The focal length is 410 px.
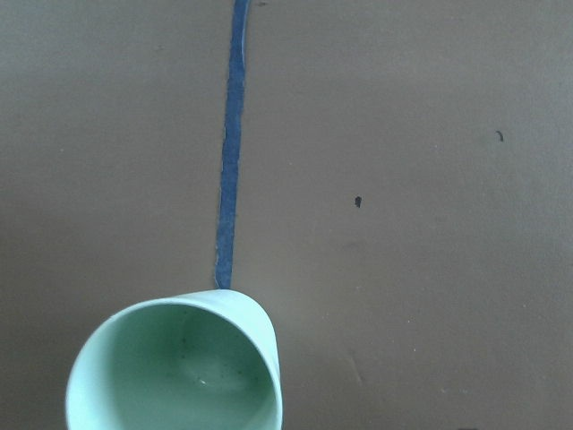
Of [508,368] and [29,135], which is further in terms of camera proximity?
[29,135]

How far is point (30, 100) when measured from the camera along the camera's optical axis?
243 mm

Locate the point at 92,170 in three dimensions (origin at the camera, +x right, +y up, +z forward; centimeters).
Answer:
(-11.2, 2.5, 23.9)

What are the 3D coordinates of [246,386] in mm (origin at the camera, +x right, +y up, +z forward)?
(-22, -92, 219)

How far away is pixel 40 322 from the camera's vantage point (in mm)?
238

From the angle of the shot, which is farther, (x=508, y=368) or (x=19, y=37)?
(x=19, y=37)

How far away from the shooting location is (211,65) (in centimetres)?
23.6

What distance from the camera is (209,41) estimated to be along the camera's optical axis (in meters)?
0.237

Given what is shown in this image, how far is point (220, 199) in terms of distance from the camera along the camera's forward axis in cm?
23.3

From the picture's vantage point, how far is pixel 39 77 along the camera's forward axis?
0.243 m

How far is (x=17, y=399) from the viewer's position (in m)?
0.237

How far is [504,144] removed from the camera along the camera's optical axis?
22.3 cm

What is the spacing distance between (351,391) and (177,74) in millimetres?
201

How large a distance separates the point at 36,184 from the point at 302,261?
0.528ft

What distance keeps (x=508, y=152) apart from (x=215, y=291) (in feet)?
0.574

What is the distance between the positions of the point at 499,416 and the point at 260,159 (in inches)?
7.41

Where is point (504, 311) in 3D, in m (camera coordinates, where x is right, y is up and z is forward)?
(0.116, -0.052, 0.221)

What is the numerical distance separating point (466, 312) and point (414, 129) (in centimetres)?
10.3

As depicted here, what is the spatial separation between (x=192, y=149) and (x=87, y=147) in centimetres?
6.2

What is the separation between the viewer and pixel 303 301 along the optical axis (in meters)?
0.228
